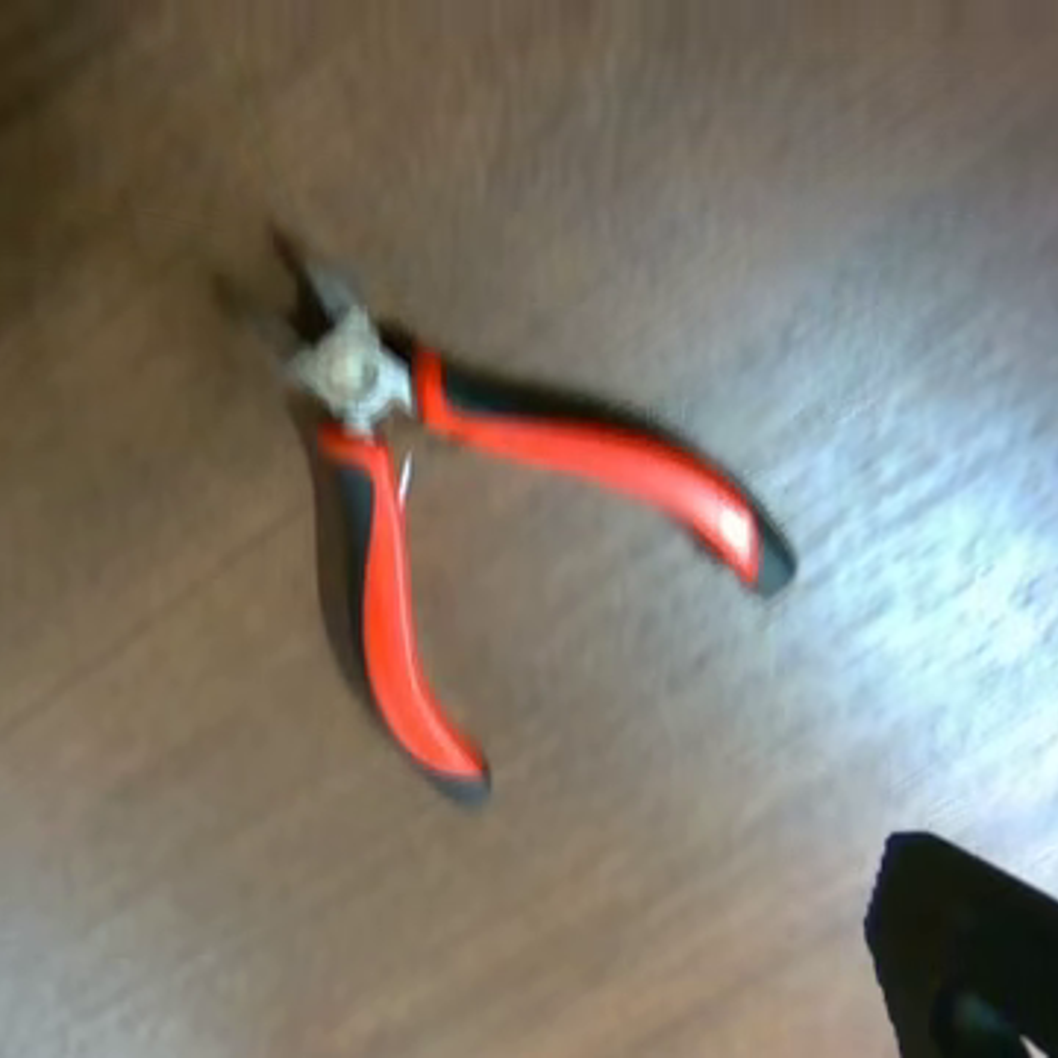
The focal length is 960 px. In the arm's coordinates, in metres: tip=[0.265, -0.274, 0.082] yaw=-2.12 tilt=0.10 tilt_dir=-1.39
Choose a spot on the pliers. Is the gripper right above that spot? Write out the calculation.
Pliers: at (374, 377)
Going straight down, the gripper lands at: (372, 560)
Gap right in the picture ≈ 0.001 m
Gap up in the picture ≈ 0.033 m
Picture right, in the arm's axes = (cos(yaw), sin(yaw)) = (cos(-2.12), sin(-2.12)) = (-0.522, -0.853)
Picture up, in the arm's axes = (-sin(yaw), cos(yaw)) = (0.853, -0.522)
Move = gap right × picture right + gap up × picture up = 0.001 × (-0.522, -0.853) + 0.033 × (0.853, -0.522) = (0.028, -0.018) m
Target = tip + move = (0.265, -0.274) + (0.028, -0.018) = (0.293, -0.292) m
Length of the move = √(0.028² + (-0.018)²) = 0.033 m
Lined up (within 0.02 m)? 0.033 ≥ 0.02, so no
